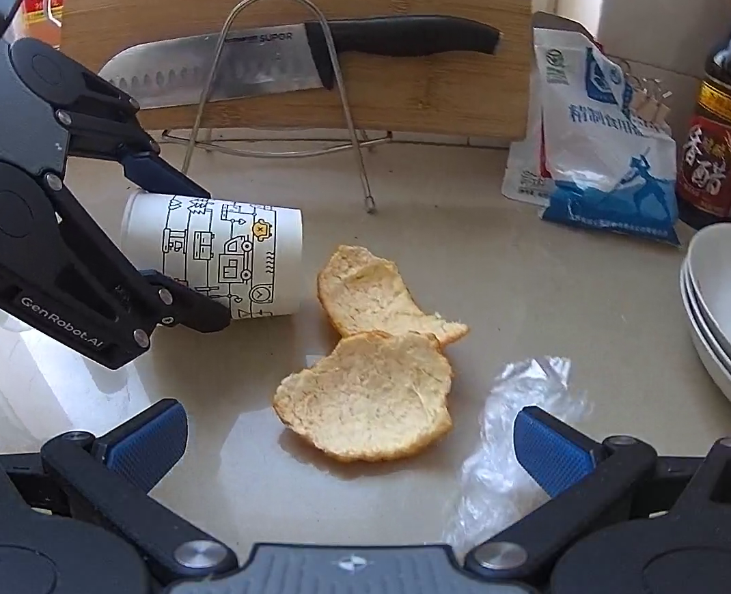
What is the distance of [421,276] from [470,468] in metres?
0.14

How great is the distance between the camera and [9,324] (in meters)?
0.26

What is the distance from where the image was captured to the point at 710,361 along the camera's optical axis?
0.736 ft

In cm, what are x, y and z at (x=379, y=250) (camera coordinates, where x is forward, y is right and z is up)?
(32.4, 0.9, 2.9)

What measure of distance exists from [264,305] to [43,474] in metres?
0.16

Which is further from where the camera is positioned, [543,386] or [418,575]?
[543,386]

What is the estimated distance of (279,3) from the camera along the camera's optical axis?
0.994 feet

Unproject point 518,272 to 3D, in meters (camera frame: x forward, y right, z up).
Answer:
(0.315, 0.097, 0.016)

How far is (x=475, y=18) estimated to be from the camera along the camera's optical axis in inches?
12.47

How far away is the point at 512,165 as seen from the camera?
392 mm

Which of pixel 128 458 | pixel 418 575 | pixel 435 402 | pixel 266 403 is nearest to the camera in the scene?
pixel 418 575

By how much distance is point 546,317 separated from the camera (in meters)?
0.28

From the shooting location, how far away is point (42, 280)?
0.13 metres

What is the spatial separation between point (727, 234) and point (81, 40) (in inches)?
19.25

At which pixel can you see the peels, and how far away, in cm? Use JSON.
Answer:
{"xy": [369, 388], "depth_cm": 22.9}

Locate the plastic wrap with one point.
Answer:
(506, 422)

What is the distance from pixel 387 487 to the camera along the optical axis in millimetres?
202

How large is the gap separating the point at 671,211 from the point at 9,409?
450 mm

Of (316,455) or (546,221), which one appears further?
(546,221)
